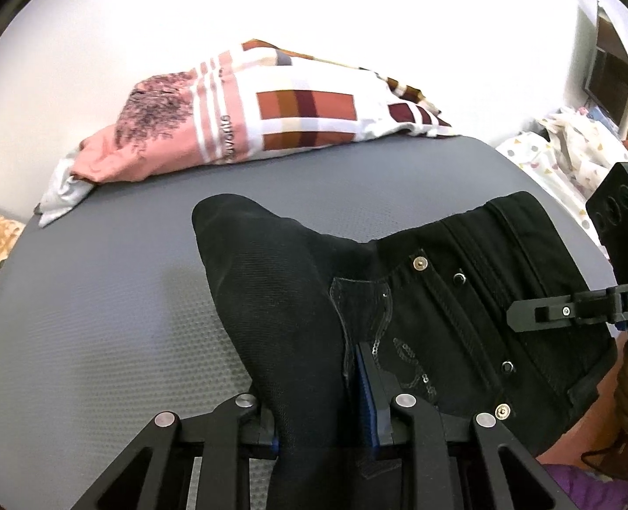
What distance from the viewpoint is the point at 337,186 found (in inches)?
14.22

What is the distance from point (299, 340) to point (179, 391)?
0.14m

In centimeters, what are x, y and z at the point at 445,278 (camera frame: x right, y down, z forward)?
(8.0, 1.3, 15.0)

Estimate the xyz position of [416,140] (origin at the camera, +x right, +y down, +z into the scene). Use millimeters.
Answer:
(211, -244, 503)

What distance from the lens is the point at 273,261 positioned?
0.404 ft

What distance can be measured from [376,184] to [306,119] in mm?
149

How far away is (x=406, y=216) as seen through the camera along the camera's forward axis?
1.058 ft

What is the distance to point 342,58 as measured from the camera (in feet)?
1.59

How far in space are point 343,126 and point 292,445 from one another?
44.3 centimetres

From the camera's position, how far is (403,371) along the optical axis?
11.9 centimetres

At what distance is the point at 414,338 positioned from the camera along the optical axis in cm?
13.0

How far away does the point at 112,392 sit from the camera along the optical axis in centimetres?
16.0

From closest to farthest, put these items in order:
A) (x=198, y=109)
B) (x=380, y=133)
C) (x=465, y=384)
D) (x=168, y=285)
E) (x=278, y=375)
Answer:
(x=278, y=375) → (x=465, y=384) → (x=168, y=285) → (x=198, y=109) → (x=380, y=133)

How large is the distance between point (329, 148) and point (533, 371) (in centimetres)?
43.5

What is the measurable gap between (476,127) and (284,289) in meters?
0.90

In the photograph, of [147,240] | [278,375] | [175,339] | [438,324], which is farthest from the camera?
[147,240]

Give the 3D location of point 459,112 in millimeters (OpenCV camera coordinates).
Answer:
(432, -440, 648)

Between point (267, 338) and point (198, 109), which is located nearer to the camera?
point (267, 338)

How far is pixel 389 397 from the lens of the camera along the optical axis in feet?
0.24

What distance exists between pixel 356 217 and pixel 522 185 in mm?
416

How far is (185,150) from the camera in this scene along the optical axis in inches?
13.84

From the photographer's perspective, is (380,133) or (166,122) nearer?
(166,122)

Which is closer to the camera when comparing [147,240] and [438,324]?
[438,324]
